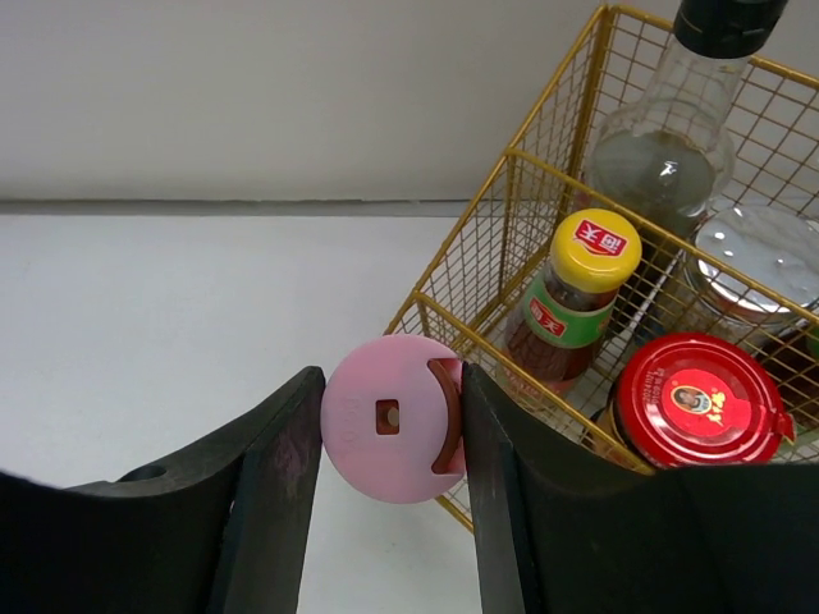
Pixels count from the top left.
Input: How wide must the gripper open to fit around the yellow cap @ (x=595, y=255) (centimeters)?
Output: 3.3 cm
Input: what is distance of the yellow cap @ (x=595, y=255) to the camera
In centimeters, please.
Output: 19.4 cm
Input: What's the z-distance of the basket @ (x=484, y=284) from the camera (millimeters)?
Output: 451 mm
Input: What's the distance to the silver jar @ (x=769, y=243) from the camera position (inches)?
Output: 9.0 in
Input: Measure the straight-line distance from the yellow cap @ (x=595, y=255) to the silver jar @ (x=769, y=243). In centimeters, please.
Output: 10.1 cm
